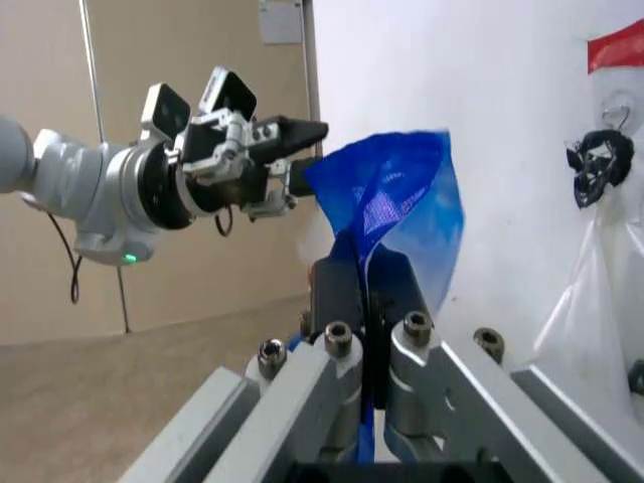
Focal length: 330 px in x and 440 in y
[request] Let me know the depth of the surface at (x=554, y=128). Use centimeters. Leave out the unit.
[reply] 35.9
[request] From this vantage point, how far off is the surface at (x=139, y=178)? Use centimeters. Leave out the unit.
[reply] 30.3
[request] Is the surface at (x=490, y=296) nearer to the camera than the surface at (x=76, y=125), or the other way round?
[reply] surface at (x=490, y=296)
